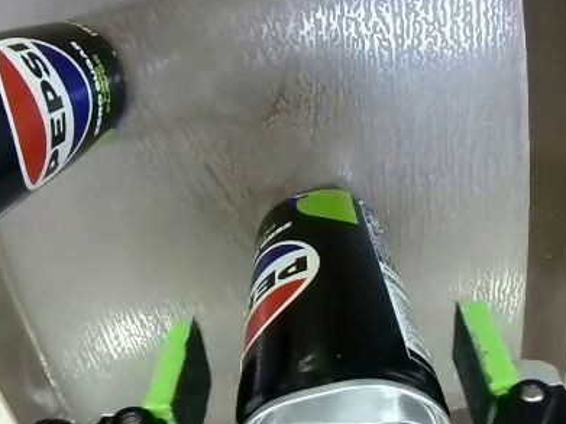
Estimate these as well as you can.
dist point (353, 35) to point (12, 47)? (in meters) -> ~0.120m
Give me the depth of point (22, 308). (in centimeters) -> Estimated at 24.3cm.
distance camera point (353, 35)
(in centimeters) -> 18.7cm from the camera.
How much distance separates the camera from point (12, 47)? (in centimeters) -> About 12.8cm.
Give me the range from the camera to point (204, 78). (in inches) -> Roughly 7.7in from the viewpoint.
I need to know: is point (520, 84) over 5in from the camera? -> yes
